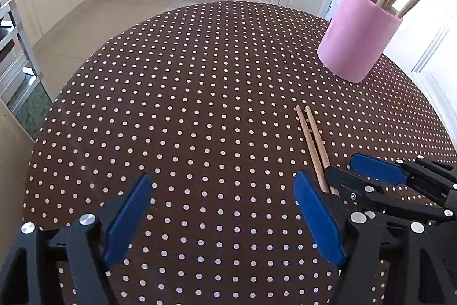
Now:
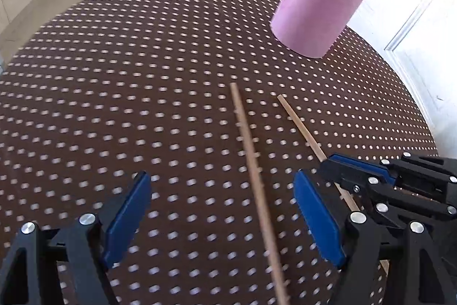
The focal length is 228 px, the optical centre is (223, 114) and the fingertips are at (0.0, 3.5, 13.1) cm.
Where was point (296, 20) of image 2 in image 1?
[342, 51]
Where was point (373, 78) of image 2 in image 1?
[404, 99]
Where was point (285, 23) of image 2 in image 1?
[332, 53]
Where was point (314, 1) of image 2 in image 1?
[356, 35]
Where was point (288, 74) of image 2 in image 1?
[335, 97]
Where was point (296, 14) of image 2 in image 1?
[342, 45]
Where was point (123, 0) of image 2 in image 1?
[176, 25]
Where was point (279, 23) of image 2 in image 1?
[326, 53]
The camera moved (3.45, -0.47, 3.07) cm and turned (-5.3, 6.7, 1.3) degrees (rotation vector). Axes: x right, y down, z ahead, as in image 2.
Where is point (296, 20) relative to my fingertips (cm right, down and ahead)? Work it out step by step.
In image 1: (342, 51)
Lens distortion: too large to triangulate
Depth by eye ~ 20.7 cm
Right of the camera ~ 7.4 cm
Down from the camera ~ -9.4 cm
From the fingertips = (right, down, depth) - fingertips = (7.4, -9.4, 20.7) - (0.0, 3.5, 13.1) = (7.4, -12.9, 7.6) cm
Between the fingers? no
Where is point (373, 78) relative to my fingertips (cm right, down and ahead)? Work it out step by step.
In image 1: (404, 99)
Lens distortion: too large to triangulate
Depth by eye ~ 26.2 cm
Right of the camera ~ 20.7 cm
Down from the camera ~ -5.0 cm
From the fingertips = (right, down, depth) - fingertips = (20.7, -5.0, 26.2) - (0.0, 3.5, 13.1) = (20.7, -8.5, 13.1) cm
Between the fingers? no
